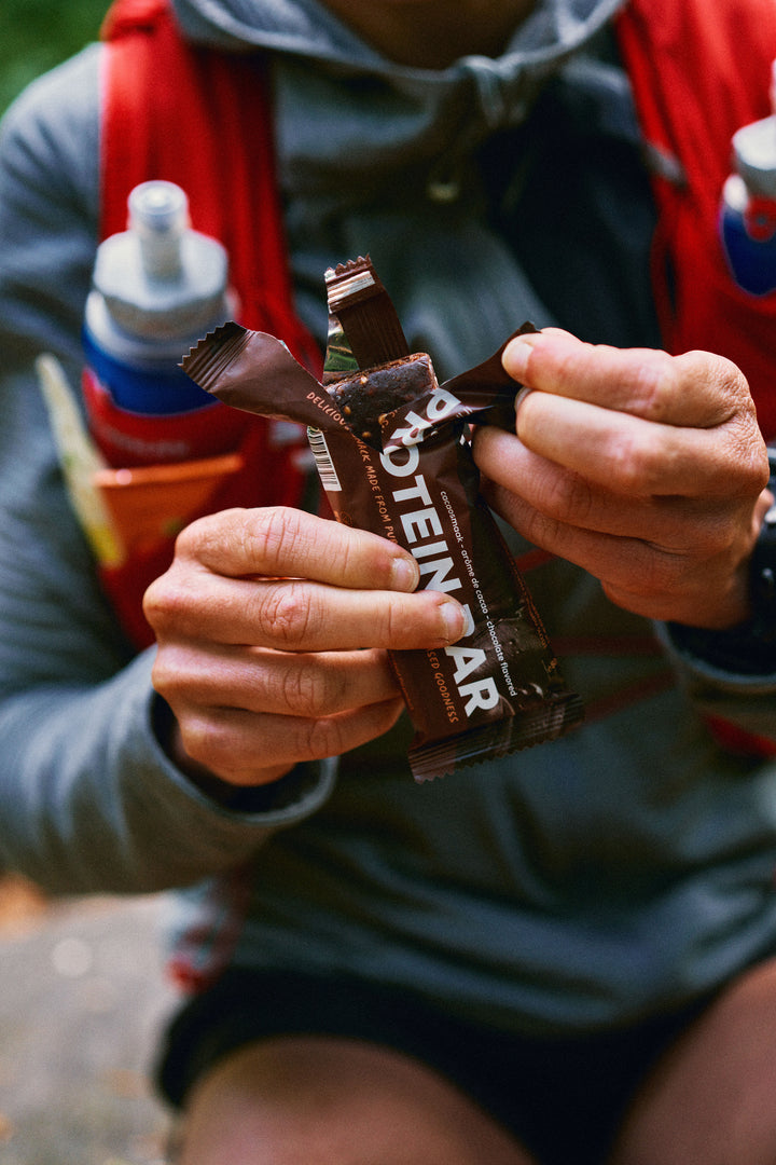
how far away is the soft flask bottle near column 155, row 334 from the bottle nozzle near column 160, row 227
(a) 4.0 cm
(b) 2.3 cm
a
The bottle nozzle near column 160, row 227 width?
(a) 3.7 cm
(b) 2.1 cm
b
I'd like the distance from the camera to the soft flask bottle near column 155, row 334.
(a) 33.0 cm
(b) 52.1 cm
b
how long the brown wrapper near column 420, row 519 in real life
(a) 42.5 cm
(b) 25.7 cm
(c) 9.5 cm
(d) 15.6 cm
d
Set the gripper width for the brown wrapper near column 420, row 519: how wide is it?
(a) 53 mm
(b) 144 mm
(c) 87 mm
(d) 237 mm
a
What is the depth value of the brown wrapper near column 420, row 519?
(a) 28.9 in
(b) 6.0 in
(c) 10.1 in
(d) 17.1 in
d
